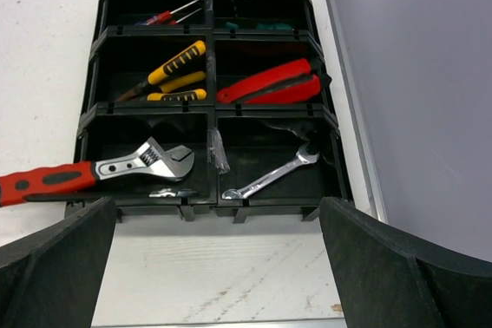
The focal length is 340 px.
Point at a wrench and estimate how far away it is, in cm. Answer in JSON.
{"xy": [305, 157], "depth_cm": 46.1}
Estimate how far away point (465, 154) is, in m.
0.365
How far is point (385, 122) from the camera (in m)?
0.511
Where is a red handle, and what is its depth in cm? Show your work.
Pixel: (70, 177)
Opposite edges: (41, 167), (46, 194)
Apparent span = √((46 - 41)² + (194 - 167)²) = 27 px
Real span ≈ 3.1 cm
Depth = focal length × real span / apparent span = 340 × 3.1 / 27 = 39.0 cm
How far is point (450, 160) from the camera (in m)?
0.384
